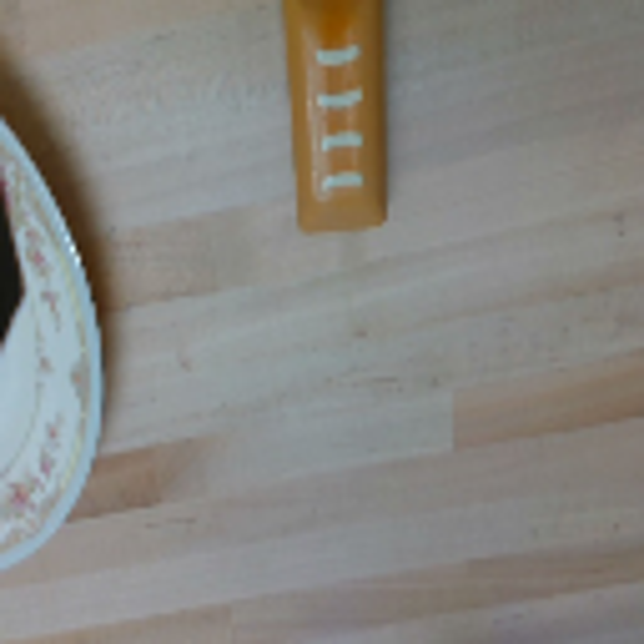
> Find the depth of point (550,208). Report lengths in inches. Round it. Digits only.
14
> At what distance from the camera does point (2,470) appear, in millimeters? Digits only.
394
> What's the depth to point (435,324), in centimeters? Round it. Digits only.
37
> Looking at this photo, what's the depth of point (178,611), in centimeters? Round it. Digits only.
43
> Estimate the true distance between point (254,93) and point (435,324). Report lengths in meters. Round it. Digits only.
0.14
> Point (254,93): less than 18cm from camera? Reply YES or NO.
NO
